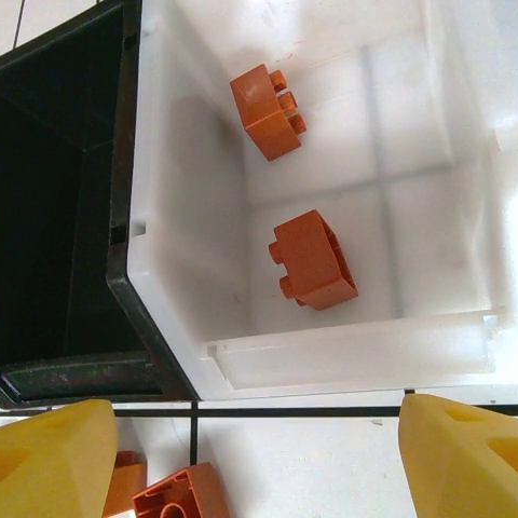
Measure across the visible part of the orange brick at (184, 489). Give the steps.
Actual span ≈ 3.5 cm
Endpoints: (142, 489), (225, 489)
Span in the image = 225 − 142 = 83 px
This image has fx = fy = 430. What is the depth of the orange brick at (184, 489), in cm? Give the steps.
Distance = focal length × actual span ÷ span in the image = 430 × 3.5 ÷ 83 = 18.1 cm
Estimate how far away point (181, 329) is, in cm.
15.2
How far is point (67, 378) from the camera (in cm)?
19.4
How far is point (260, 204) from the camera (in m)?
0.218
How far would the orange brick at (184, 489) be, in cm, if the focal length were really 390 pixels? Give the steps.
Distance = focal length × actual span ÷ span in the image = 390 × 3.5 ÷ 83 = 16.4 cm
